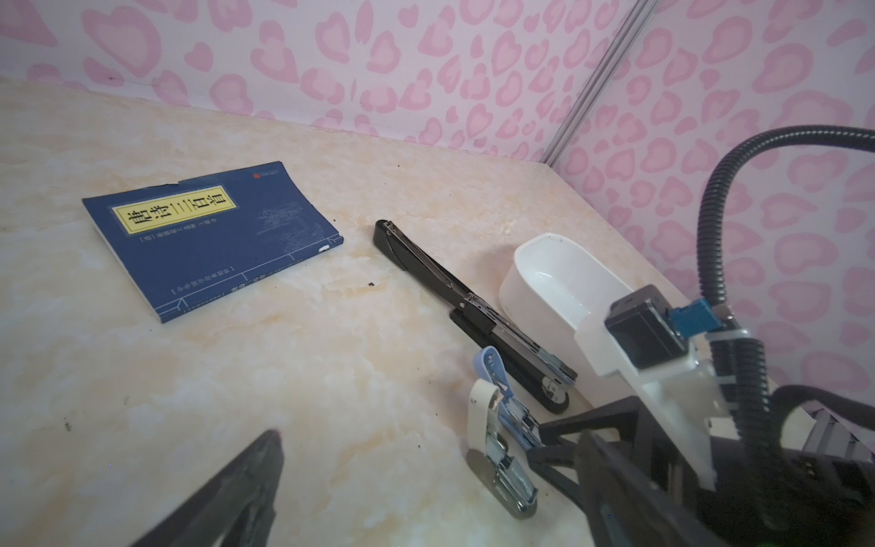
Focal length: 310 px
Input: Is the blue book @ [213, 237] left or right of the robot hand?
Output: left
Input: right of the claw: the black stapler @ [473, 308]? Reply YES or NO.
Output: YES.
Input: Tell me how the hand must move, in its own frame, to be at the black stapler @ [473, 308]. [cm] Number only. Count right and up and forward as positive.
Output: (5.6, -9.8, 22.6)
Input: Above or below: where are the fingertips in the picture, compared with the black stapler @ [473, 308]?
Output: Below.
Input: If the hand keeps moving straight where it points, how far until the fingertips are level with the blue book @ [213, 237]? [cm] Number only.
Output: 22.0
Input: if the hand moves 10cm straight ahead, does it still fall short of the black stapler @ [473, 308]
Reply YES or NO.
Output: YES.
